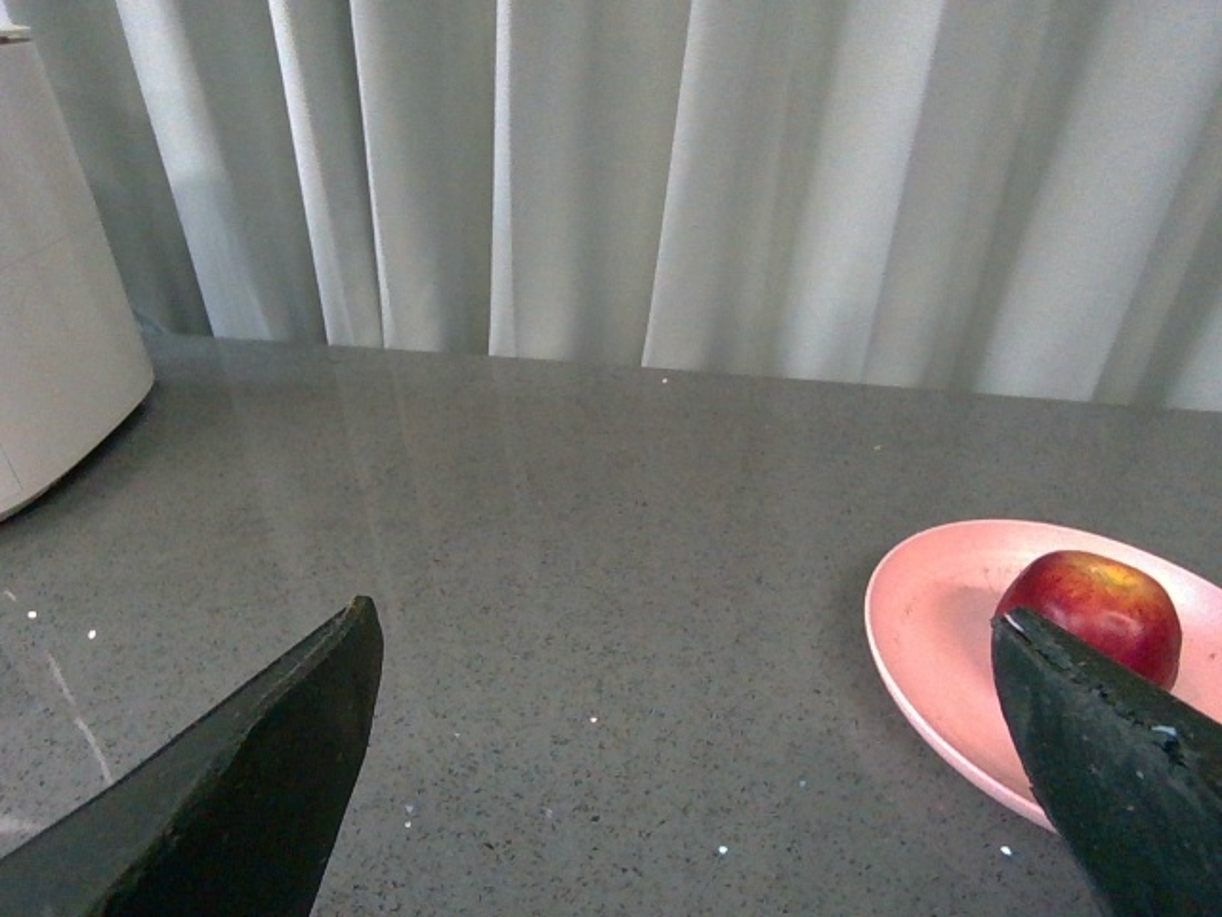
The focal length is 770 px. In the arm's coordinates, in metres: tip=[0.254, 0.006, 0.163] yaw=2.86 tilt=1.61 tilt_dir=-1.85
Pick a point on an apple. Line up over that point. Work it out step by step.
Apple: pixel (1110, 602)
Going straight down, the gripper lands: below the image
Gap right in the image ≈ 0.233 m
Gap up in the image ≈ 0.207 m
Image right, in the arm's axes = (cos(yaw), sin(yaw)) = (cos(2.86), sin(2.86)) = (-0.961, 0.278)
Image up, in the arm's axes = (-sin(yaw), cos(yaw)) = (-0.278, -0.961)
Move = gap right × image right + gap up × image up = 0.233 × (-0.961, 0.278) + 0.207 × (-0.278, -0.961) = (-0.281, -0.134) m
Goal = tip + move = (0.254, 0.006) + (-0.281, -0.134) = (-0.027, -0.128) m
Length of the move = √((-0.281)² + (-0.134)²) = 0.311 m
Lined up before the move (within 0.02 m)? 0.311 ≥ 0.02, so no
